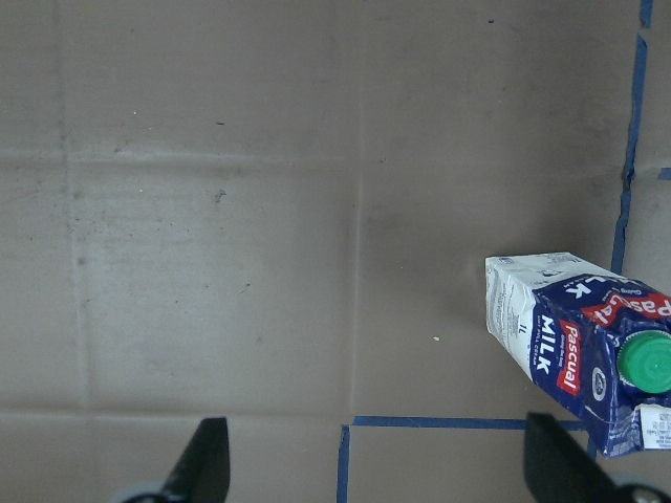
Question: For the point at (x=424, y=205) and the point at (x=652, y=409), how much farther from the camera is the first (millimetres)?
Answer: 162 mm

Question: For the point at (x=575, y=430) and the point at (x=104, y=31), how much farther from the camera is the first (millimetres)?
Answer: 63 mm

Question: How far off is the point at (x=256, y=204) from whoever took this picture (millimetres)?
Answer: 422 mm

